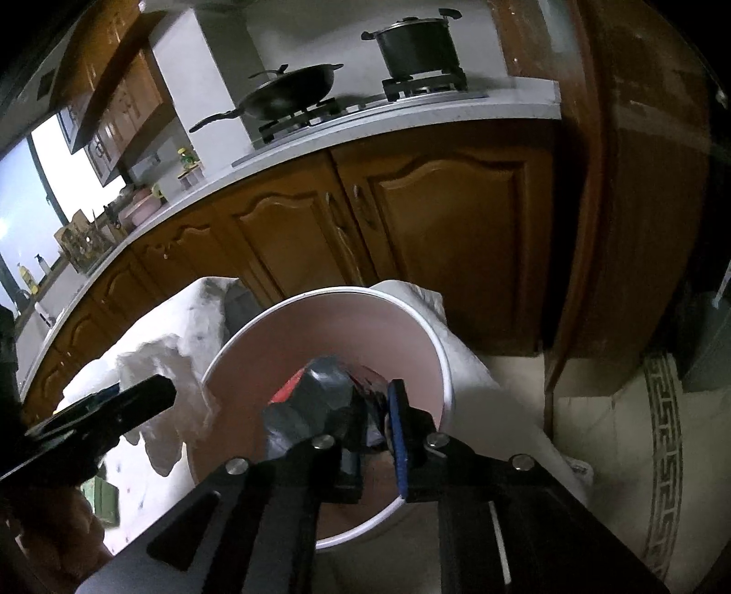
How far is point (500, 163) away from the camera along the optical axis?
1.427ft

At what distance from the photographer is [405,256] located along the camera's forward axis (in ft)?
2.24

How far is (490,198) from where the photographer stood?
1.630ft

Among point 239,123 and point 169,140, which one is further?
point 169,140

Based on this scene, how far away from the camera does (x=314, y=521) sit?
0.05 m

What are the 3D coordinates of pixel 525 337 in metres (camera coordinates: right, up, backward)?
(0.465, -0.072, -0.758)

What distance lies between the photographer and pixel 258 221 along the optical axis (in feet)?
2.39

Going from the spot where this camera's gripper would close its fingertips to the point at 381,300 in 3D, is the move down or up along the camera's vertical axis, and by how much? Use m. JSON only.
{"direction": "up", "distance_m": 0.046}

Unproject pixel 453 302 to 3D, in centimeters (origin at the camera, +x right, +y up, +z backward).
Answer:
(22.7, 3.1, -74.8)

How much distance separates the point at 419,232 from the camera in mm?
619

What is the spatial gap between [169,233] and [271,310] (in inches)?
40.79

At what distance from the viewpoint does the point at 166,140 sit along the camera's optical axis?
3.732ft

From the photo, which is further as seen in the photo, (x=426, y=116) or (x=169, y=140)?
(x=169, y=140)

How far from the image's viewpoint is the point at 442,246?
2.059 ft

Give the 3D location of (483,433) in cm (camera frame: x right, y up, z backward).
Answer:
(14.7, -15.8, -32.5)

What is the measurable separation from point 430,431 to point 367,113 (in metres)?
0.63

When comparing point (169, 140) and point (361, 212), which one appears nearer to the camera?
point (361, 212)

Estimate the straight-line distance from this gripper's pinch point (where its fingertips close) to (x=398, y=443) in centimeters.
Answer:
4.7

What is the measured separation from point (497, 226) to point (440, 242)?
0.14 m

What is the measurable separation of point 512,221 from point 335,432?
577 millimetres

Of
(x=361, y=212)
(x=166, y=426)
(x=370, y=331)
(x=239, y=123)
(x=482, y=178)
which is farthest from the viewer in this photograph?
(x=239, y=123)

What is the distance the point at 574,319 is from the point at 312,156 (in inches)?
27.27

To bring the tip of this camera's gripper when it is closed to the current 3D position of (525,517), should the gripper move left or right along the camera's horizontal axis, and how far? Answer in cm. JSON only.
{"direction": "right", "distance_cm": 3.6}

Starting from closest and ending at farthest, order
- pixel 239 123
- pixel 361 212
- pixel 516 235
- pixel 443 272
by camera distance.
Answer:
pixel 516 235, pixel 361 212, pixel 443 272, pixel 239 123

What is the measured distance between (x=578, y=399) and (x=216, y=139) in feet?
5.32

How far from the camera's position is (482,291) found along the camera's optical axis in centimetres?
68.8

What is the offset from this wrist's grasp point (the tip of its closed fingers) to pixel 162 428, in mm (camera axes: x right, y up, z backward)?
(-141, -41, -10)
